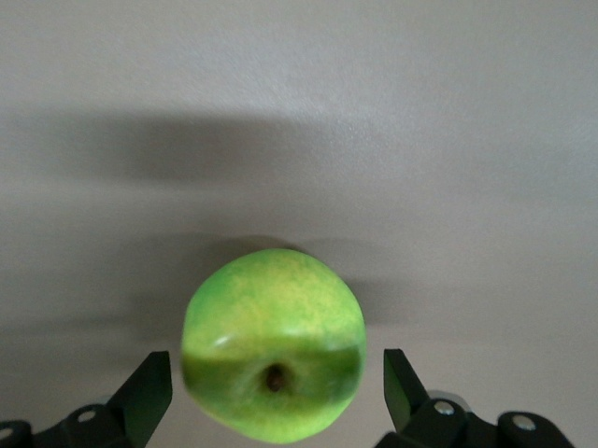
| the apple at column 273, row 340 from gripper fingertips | 33 mm. |
